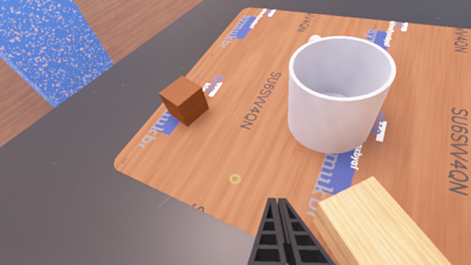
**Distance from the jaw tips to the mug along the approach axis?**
18.7cm

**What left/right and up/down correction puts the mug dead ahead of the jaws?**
9.0cm right / 3.9cm up

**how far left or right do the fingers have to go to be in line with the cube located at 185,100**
8.4cm left

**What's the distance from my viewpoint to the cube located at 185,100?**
28.4cm

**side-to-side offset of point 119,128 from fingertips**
17.8cm left

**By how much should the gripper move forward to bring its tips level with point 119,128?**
20.0cm

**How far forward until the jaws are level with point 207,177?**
12.8cm

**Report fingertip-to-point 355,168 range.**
15.6cm

